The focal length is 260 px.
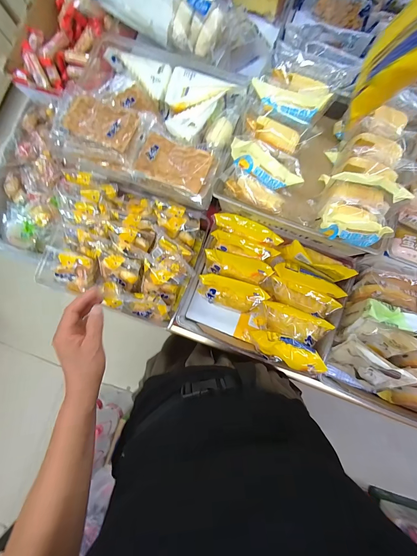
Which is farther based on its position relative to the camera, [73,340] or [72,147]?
[72,147]

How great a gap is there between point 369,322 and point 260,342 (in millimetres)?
205

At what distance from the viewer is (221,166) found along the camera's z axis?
44.8cm

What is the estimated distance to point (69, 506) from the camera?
296mm

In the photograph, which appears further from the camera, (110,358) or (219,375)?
(110,358)

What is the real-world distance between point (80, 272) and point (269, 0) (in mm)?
644

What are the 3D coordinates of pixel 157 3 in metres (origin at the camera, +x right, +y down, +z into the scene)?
(-0.087, -0.466, 0.443)

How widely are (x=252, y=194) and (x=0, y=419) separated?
2181 millimetres

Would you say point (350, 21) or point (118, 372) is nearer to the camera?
point (350, 21)

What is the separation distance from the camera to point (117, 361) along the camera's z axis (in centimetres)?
131.7

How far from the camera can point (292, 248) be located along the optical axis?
511mm

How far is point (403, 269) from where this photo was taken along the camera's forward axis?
0.450 meters

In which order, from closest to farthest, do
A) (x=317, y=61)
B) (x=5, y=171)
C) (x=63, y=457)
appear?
(x=63, y=457), (x=317, y=61), (x=5, y=171)

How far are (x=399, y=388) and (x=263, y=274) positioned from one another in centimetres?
33.3

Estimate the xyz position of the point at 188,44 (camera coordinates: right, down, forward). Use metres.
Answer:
(-0.037, -0.428, 0.476)

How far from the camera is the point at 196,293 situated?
57.8cm

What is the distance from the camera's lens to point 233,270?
20.51 inches

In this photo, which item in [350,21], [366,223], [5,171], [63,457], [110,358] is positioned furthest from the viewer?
[110,358]

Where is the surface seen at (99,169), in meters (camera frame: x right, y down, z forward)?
(-0.205, -0.204, 0.490)

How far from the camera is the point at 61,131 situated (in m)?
0.448

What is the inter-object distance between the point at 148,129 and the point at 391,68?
0.347 metres

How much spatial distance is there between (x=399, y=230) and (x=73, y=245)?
624 mm

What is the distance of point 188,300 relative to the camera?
0.576 metres
